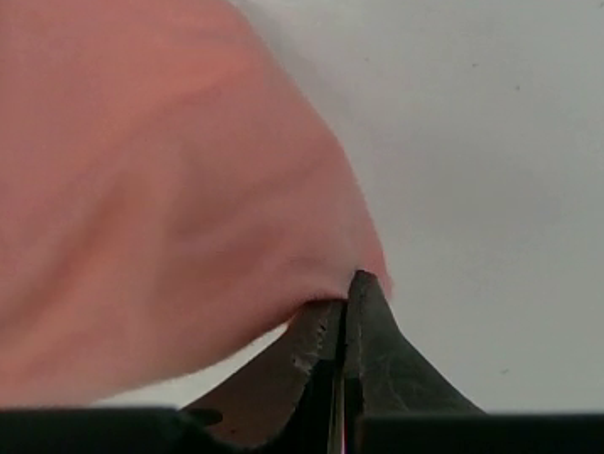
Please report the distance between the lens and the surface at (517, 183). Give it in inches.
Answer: The surface at (517, 183) sits about 9.0in away.
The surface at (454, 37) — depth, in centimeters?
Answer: Looks like 19.7cm.
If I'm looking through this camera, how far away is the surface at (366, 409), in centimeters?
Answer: Estimated at 7.7cm.
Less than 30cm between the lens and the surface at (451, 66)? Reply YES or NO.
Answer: YES
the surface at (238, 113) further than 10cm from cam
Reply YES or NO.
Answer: YES
